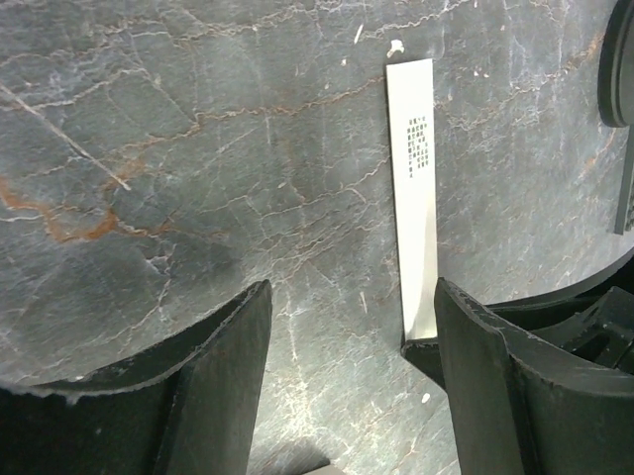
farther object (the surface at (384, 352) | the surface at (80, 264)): surface at (384, 352)
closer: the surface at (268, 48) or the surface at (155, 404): surface at (155, 404)
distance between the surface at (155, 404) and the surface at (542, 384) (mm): 59
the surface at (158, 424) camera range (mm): 66
